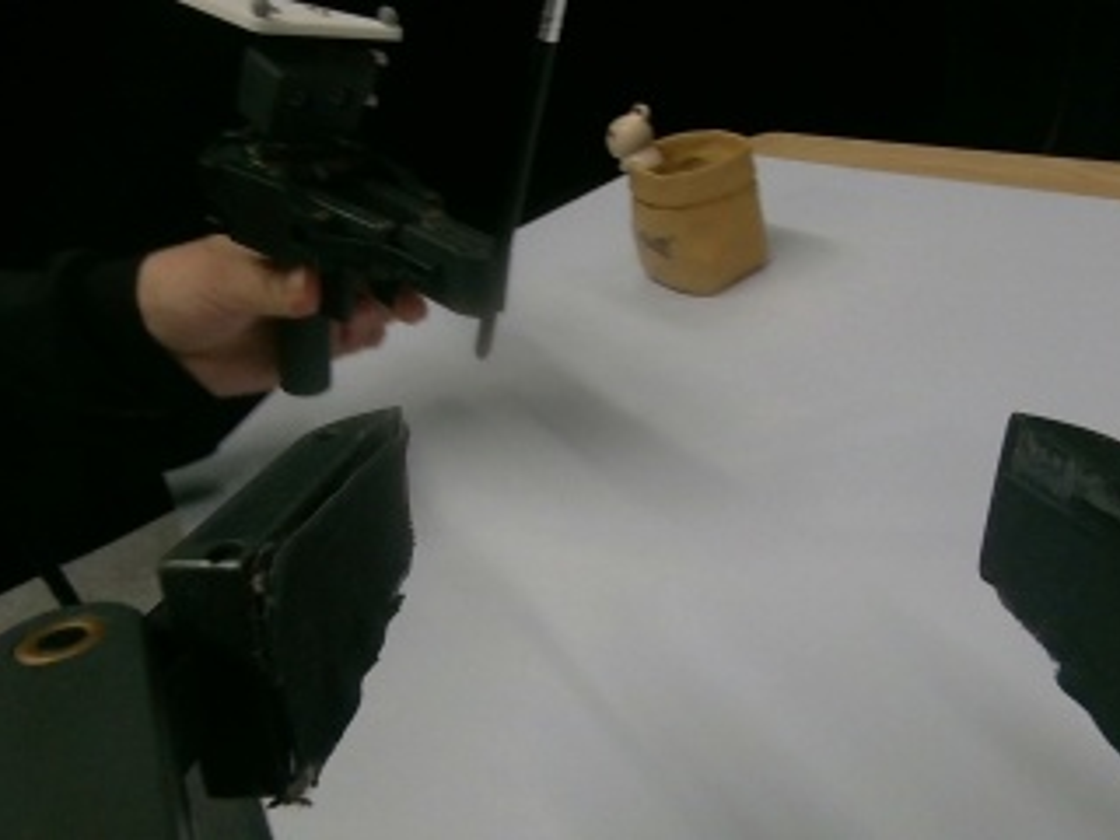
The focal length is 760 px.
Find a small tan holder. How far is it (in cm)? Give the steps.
Position in the image: (694, 211)
Edge pixels: (636, 225), (756, 204)
Apparent size = sqrt((756 - 636)^2 + (225 - 204)^2) = 122 px
Actual size ≈ 7.1 cm
Distance from the camera = focal length * actual size / apparent size = 760 * 7.1 / 122 = 44.2 cm
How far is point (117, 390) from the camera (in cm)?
34.5
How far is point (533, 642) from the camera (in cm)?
27.5
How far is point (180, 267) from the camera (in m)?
0.32
